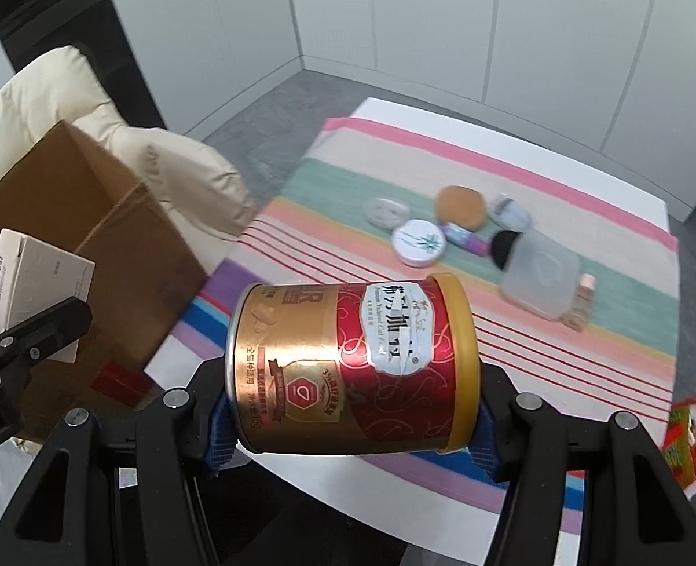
depth at the cloth seen at (549, 196): 16.3 in
the tin seen at (353, 365) camera depth: 3.5 in
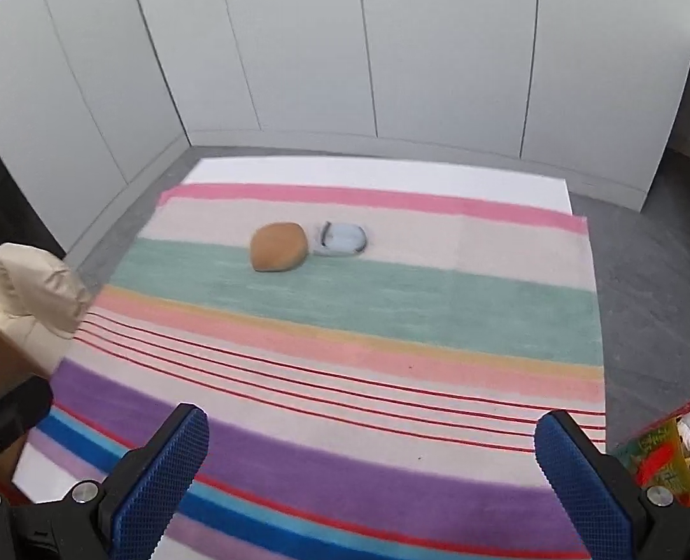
depth at point (542, 137): 39.6 in
point (673, 285) camera depth: 32.1 in
